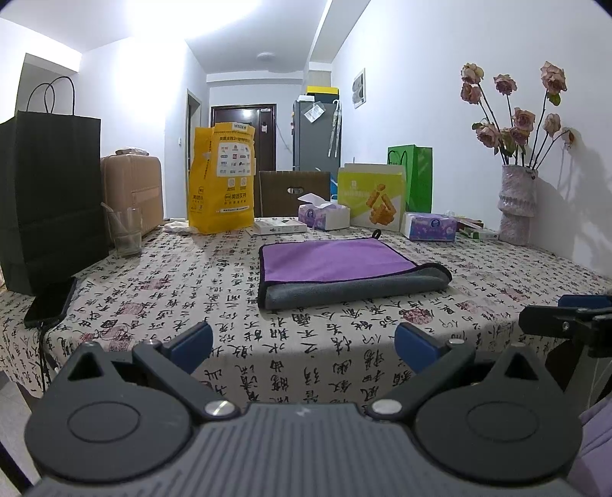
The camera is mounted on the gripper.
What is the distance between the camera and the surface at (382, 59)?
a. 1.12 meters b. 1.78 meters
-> b
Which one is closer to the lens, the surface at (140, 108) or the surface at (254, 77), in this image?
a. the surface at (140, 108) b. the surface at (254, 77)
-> a
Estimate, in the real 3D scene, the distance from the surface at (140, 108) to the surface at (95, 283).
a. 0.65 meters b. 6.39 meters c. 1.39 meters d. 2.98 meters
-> d
